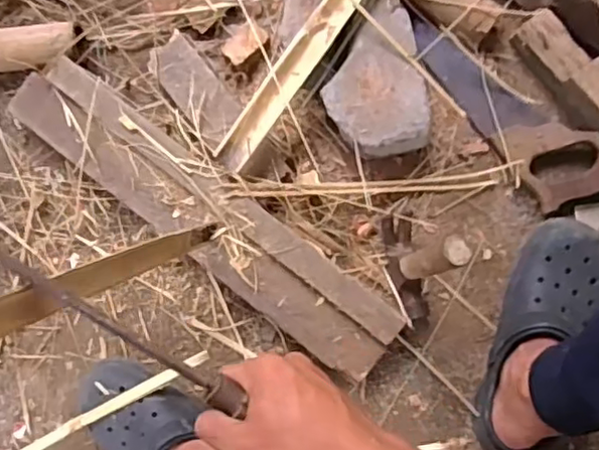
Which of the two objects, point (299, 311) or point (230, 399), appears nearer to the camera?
point (230, 399)

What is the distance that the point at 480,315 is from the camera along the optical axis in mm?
796

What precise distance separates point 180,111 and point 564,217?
467mm

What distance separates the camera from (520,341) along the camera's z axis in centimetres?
70.3

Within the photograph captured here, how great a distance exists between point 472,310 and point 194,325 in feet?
1.129

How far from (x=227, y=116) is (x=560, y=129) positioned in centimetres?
38.8

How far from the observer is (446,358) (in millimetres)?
781

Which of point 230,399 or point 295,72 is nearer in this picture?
point 230,399

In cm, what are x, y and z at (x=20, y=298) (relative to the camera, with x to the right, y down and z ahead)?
(-16.8, 4.4, 37.3)

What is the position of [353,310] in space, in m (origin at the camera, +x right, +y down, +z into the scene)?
(0.061, 0.099, 0.740)

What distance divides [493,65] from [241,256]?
38.3cm

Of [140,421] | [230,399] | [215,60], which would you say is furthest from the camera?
[215,60]

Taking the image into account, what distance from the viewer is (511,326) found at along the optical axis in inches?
28.98

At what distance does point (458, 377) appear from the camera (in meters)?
0.779

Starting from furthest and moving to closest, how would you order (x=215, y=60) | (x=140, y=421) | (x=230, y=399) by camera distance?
(x=215, y=60) → (x=140, y=421) → (x=230, y=399)

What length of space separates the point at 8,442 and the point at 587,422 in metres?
0.708

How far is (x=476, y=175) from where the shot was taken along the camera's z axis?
81.1 cm

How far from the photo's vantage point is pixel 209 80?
80.3cm

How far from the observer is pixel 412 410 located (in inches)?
30.34

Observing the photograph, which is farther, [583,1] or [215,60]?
[215,60]

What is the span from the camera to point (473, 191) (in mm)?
806

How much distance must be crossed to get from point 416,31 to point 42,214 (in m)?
0.533

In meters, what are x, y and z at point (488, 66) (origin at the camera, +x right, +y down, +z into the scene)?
(0.224, -0.187, 0.810)
